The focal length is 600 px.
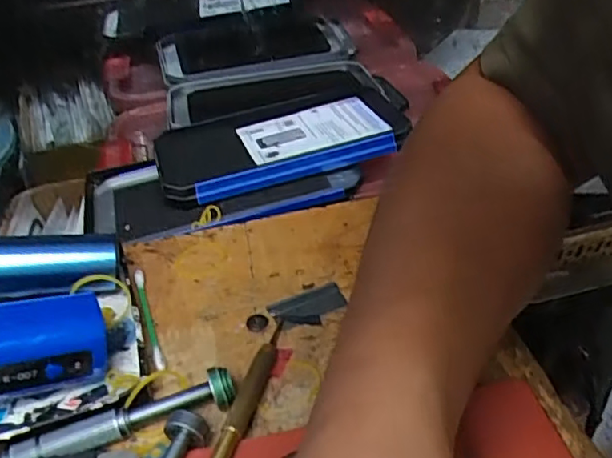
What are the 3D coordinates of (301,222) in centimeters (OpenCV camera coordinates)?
(-0.3, -0.4, 35.7)

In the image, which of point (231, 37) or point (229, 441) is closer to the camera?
point (229, 441)

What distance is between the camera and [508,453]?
0.230 meters

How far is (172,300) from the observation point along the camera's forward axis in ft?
1.015

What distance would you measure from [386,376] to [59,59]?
54.9cm

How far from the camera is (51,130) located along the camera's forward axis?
0.663 meters

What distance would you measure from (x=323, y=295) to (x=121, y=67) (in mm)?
381

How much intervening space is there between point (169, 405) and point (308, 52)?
1.226ft

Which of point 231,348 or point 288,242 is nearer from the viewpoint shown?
point 231,348

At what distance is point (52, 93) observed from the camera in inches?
25.36

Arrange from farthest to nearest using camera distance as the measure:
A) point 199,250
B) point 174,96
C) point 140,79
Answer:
point 140,79 > point 174,96 > point 199,250

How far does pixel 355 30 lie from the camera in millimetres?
597

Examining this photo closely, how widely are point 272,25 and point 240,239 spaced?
0.825 ft

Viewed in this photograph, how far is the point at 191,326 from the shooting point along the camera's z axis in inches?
11.69

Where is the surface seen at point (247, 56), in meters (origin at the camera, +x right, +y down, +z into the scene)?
(-0.052, -0.152, 0.527)

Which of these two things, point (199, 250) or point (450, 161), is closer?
point (450, 161)

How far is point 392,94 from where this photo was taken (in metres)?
0.487

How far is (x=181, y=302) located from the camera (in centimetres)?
30.8

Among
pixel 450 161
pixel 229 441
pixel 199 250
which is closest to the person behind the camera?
pixel 229 441

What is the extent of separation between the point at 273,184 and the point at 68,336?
6.76 inches

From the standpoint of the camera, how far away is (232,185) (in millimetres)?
376

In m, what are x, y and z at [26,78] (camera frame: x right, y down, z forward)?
(-0.296, -0.160, 0.636)

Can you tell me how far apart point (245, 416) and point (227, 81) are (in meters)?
0.333
